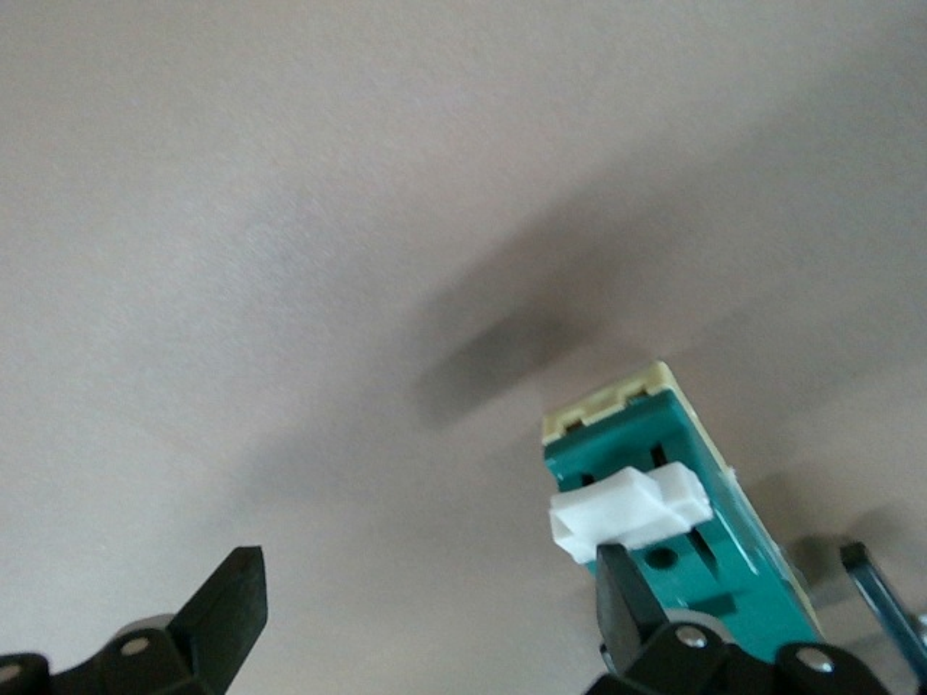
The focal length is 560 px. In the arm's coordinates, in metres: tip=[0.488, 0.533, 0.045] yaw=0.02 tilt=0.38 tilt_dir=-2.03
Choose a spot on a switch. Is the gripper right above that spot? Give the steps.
Switch: at (710, 566)
Where the gripper would land: (457, 462)
Gap right in the picture ≈ 0.077 m
Gap up in the picture ≈ 0.006 m (as if seen from straight overhead; perspective puts the point's pixel below the landing spot)
Picture right, in the arm's axes = (cos(yaw), sin(yaw)) = (cos(0.02), sin(0.02)) = (1.000, 0.020)
Picture up, in the arm's axes = (-sin(yaw), cos(yaw)) = (-0.020, 1.000)
Move = gap right × picture right + gap up × picture up = 0.077 × (1.000, 0.020) + 0.006 × (-0.020, 1.000) = (0.077, 0.008) m
Goal = tip + move = (0.488, 0.533) + (0.077, 0.008) = (0.565, 0.541) m
Distance to move = √(0.077² + 0.008²) = 0.077 m
Lined up (within 0.02 m)? 0.077 ≥ 0.02, so no
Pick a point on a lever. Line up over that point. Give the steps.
Lever: at (630, 510)
Where the gripper would land: (457, 462)
Gap right in the picture ≈ 0.054 m
Gap up in the picture ≈ 0.027 m (as if seen from straight overhead; perspective puts the point's pixel below the landing spot)
Picture right, in the arm's axes = (cos(yaw), sin(yaw)) = (cos(0.02), sin(0.02)) = (1.000, 0.020)
Picture up, in the arm's axes = (-sin(yaw), cos(yaw)) = (-0.020, 1.000)
Move = gap right × picture right + gap up × picture up = 0.054 × (1.000, 0.020) + 0.027 × (-0.020, 1.000) = (0.053, 0.028) m
Goal = tip + move = (0.488, 0.533) + (0.053, 0.028) = (0.541, 0.561) m
Distance to move = √(0.053² + 0.028²) = 0.060 m
Lined up before the move (within 0.02 m)? 0.060 ≥ 0.02, so no
